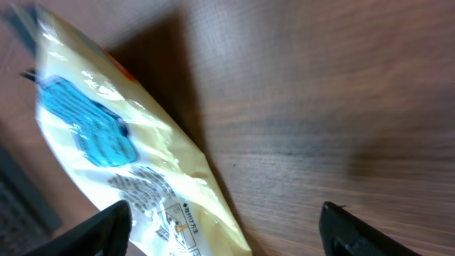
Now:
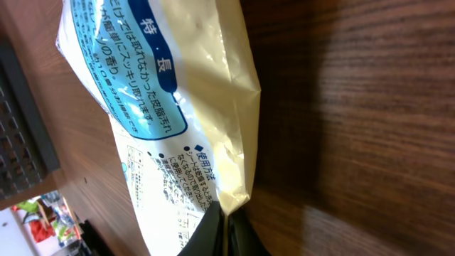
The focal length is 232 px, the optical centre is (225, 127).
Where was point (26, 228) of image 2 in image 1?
out of view
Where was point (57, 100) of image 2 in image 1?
[51, 167]
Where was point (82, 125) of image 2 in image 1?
hidden
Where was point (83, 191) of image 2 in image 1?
hidden
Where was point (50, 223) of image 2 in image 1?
out of view
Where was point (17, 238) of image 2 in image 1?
out of view
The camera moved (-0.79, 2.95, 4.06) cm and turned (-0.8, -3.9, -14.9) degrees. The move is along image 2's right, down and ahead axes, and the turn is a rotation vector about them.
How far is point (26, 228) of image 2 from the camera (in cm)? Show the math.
Same point in image 1: out of view, so can't triangulate
Depth by eye ≈ 214.0 cm
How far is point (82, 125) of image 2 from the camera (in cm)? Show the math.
Same point in image 1: hidden, so can't triangulate
Depth by eye ≈ 29.1 cm
